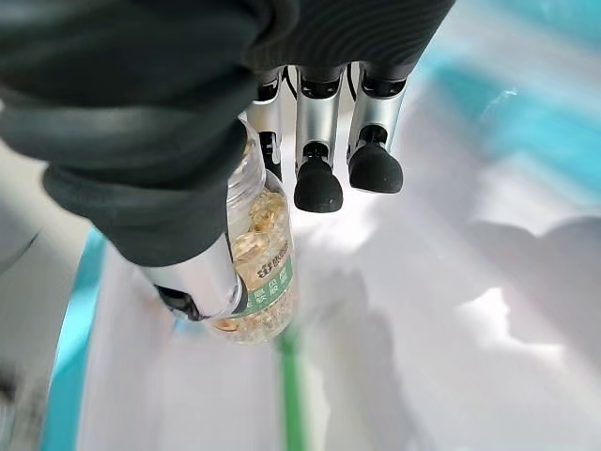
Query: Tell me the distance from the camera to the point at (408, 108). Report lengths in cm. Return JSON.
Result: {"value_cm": 36.4}
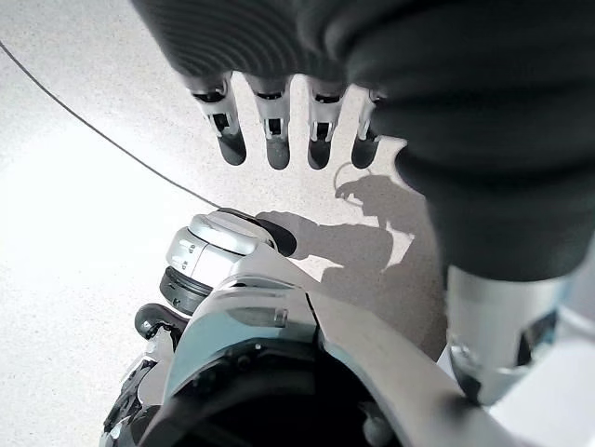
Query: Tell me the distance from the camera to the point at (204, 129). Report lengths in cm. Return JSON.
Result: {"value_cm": 56.7}
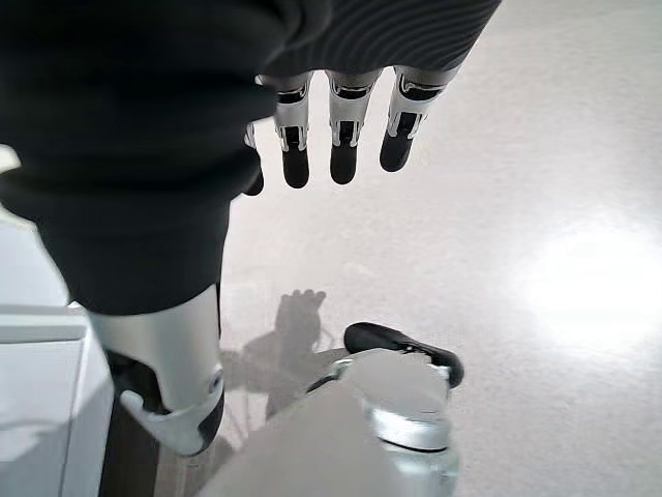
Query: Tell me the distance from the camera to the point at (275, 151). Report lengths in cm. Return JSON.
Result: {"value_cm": 72.1}
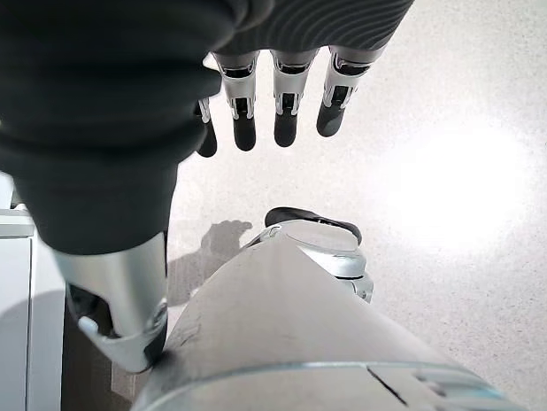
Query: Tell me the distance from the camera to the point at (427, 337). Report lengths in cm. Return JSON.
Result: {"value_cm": 52.9}
